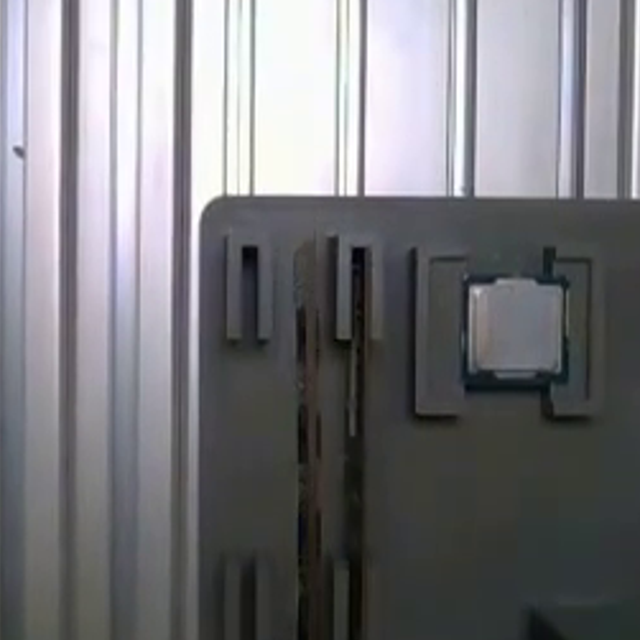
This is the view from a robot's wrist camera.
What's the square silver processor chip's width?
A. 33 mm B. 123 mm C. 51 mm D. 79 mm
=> A
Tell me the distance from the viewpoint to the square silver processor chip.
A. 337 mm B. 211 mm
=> A
